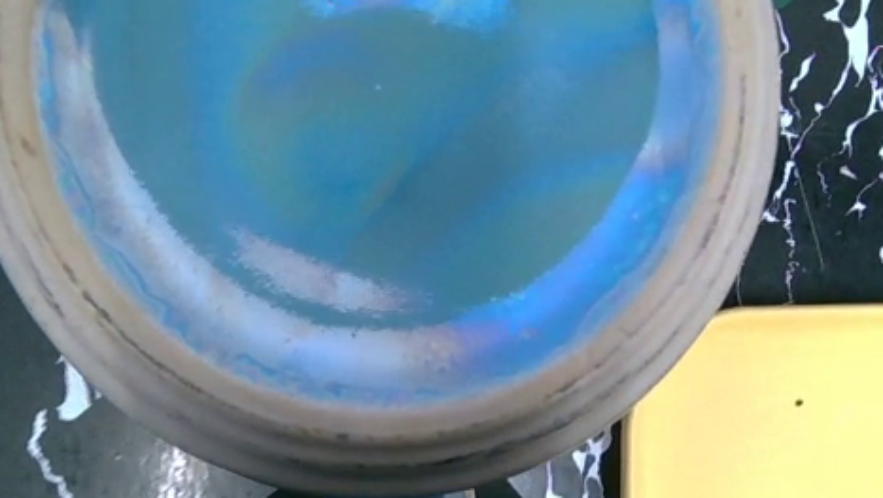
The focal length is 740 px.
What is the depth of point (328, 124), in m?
0.07
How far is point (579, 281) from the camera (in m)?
0.07
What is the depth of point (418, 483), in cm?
7.5
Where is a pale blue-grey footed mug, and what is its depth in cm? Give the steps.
Location: (373, 188)
Opposite edges: (31, 310), (715, 310)
Apparent span = 715 − 31 = 684 px
Real span ≈ 6.8 cm
Depth = focal length × real span ÷ apparent span = 740 × 6.8 ÷ 684 = 7.4 cm
